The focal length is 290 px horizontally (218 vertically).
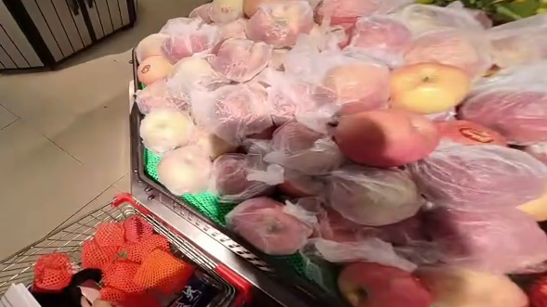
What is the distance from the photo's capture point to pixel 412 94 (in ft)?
1.47

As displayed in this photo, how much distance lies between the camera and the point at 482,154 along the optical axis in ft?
1.31

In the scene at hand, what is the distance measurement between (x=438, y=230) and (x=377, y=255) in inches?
3.34

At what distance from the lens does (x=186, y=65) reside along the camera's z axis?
0.44m

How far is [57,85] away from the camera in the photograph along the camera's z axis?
58.28 inches

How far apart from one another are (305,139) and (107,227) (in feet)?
1.99

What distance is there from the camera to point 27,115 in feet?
4.48

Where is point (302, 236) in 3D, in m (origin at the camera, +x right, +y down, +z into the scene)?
(0.026, 0.129, 0.411)

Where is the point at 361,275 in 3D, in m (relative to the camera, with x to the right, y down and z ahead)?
(0.082, 0.177, 0.423)

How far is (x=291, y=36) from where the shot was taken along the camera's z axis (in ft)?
1.63

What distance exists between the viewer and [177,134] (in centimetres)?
44.5

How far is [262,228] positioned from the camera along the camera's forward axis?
40.1 centimetres

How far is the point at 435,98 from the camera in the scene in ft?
1.49

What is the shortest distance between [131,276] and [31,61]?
5.622ft

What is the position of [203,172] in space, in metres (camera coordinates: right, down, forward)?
(-0.093, 0.039, 0.430)

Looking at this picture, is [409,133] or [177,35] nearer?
[409,133]

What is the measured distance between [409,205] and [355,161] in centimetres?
7.2

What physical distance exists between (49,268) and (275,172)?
0.58m

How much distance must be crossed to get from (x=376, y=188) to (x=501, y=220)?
11.4cm
